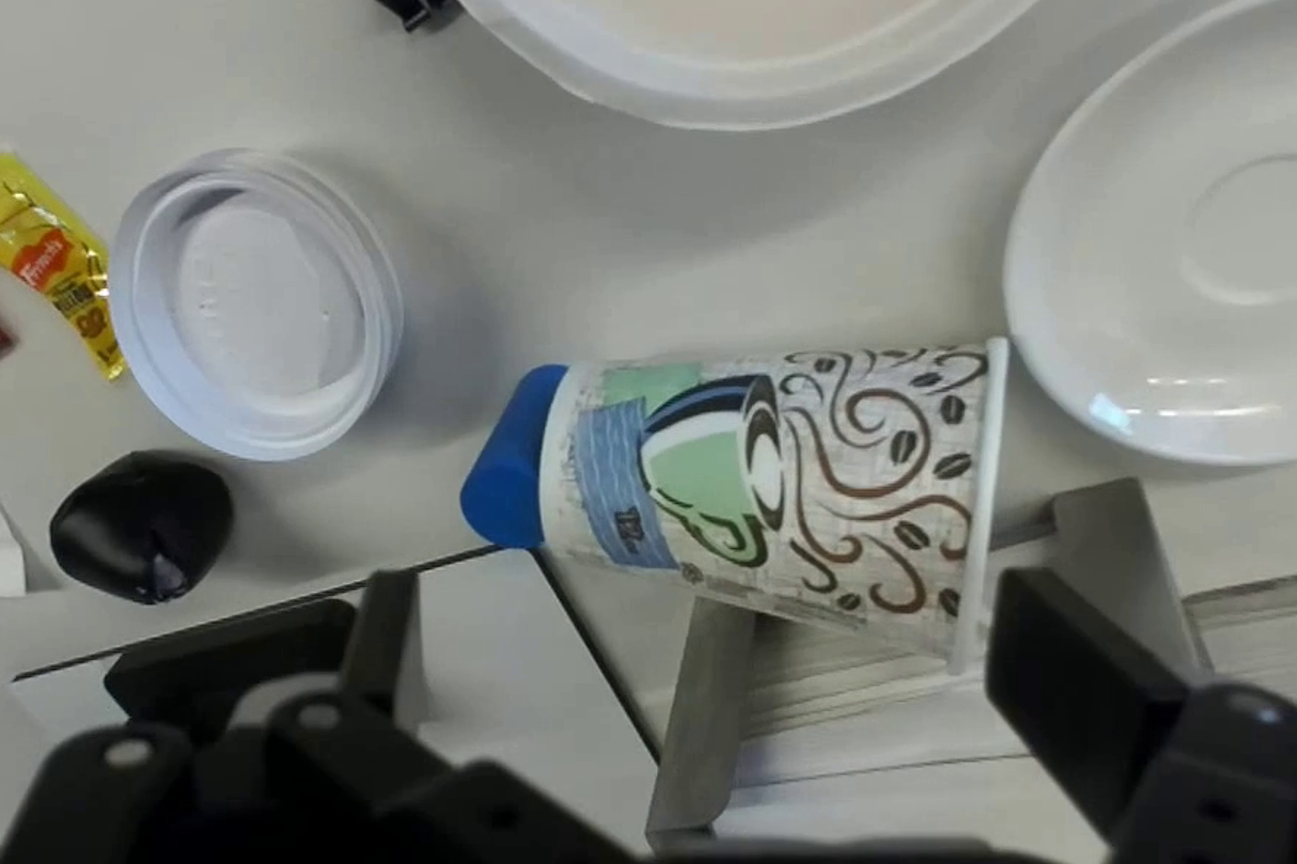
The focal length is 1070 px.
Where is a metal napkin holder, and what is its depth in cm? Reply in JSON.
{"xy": [710, 724], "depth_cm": 31.1}
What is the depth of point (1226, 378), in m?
0.289
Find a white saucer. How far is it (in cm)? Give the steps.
Location: (1162, 213)
Endpoints: (1220, 5), (1220, 465)
Size in the image = 465 - 5 = 460 px
Real size ~ 12.0 cm
Depth = focal length * real size / size in the image = 1070 * 12.0 / 460 = 27.9 cm
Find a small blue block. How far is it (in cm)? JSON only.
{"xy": [510, 465], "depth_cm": 29.5}
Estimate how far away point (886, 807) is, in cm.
29.5
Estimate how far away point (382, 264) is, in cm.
32.6
